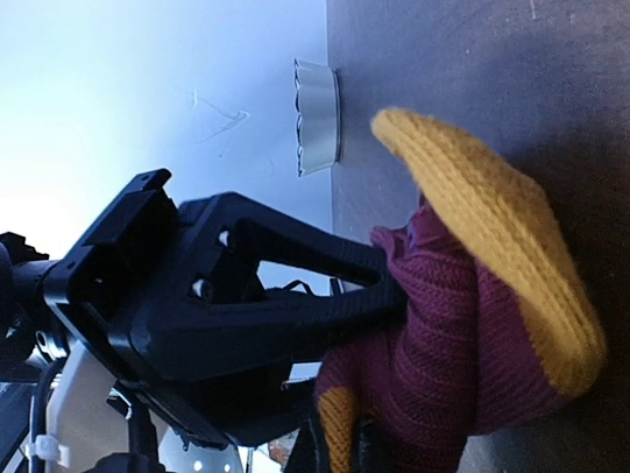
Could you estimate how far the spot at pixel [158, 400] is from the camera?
Estimated at 4.6 inches.
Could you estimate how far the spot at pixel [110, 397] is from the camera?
Estimated at 5.0 inches.
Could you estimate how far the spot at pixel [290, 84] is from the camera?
Estimated at 22.6 inches.
